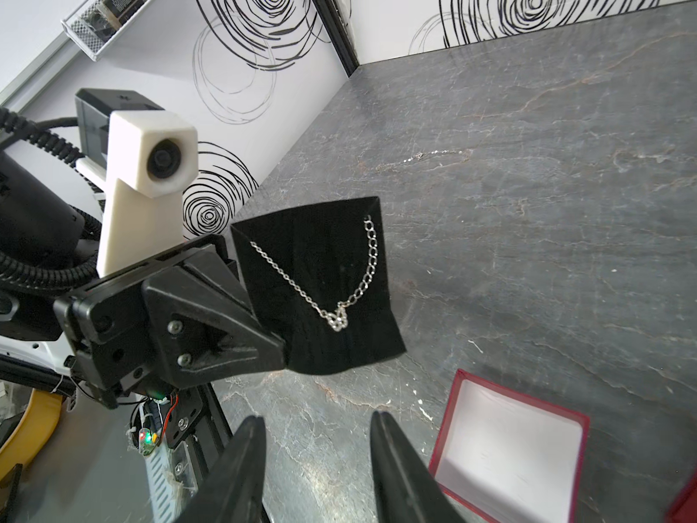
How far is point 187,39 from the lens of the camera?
0.565 meters

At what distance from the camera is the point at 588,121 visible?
0.357m

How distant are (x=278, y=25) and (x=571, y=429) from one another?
83.7 centimetres

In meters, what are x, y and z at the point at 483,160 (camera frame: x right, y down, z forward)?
(0.171, -0.122, 0.399)

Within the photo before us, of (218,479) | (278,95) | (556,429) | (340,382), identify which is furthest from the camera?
(278,95)

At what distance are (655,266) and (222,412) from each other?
46.9 cm

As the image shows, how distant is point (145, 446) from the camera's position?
0.379 m

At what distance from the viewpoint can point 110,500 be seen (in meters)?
0.381

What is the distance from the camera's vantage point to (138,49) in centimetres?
51.7

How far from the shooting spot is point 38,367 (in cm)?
54.6

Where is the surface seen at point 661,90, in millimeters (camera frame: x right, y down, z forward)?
(318, -163, 337)

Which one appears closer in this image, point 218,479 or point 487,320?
point 218,479

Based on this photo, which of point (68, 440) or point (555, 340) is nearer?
point (555, 340)

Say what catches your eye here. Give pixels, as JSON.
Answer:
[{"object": "silver chain necklace", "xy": [338, 324]}]

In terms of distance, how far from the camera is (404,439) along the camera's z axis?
0.081m

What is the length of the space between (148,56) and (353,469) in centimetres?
72.9

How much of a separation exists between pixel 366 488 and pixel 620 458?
0.594ft

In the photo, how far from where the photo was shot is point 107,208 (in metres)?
0.129
